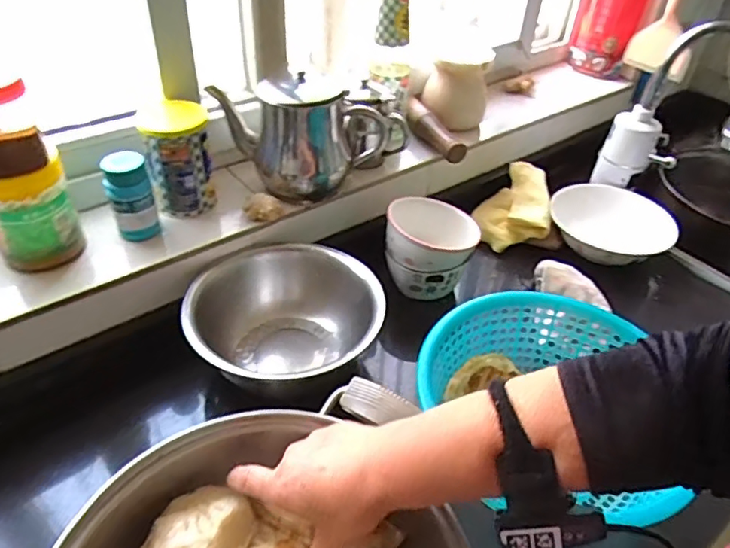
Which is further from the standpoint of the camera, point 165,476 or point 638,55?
point 638,55

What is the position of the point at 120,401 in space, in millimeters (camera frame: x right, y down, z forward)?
(-329, 171, 755)

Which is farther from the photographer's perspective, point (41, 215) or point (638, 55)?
point (638, 55)

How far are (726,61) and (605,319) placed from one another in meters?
0.831

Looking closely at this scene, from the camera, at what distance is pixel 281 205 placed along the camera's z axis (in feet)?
2.221

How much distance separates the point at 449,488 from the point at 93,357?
49.4cm

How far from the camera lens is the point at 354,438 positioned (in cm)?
41.7

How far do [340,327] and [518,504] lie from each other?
0.355 m

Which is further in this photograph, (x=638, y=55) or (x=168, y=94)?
(x=638, y=55)

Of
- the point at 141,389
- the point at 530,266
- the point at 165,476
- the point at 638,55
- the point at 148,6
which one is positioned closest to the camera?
the point at 165,476

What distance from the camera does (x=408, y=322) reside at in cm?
79.1

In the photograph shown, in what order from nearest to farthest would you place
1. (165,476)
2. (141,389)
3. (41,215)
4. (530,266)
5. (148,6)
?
(165,476)
(41,215)
(148,6)
(141,389)
(530,266)

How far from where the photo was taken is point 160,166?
633 mm

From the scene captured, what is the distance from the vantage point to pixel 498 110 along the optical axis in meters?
0.953

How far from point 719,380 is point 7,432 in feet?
2.415

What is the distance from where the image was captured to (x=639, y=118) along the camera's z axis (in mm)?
870

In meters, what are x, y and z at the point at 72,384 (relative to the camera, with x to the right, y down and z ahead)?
(-0.359, 0.135, 0.690)

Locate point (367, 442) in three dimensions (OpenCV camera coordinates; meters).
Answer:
(0.002, 0.121, 0.403)

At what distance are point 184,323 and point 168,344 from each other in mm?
146

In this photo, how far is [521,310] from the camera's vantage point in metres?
0.646

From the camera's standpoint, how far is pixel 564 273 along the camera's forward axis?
2.430 feet

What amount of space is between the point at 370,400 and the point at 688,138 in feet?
3.561

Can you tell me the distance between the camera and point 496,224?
2.813 ft
